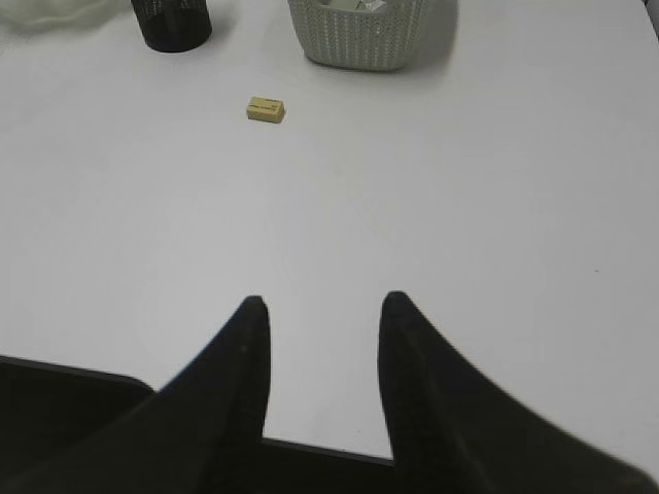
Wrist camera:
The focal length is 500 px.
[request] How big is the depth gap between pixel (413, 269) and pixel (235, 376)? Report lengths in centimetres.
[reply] 30
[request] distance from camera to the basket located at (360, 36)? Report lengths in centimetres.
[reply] 49
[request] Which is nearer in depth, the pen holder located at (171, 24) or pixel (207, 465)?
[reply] pixel (207, 465)
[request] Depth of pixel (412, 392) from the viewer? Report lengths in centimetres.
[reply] 9
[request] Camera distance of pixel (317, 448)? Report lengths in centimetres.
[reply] 31
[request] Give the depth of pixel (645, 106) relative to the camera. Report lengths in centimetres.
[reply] 49
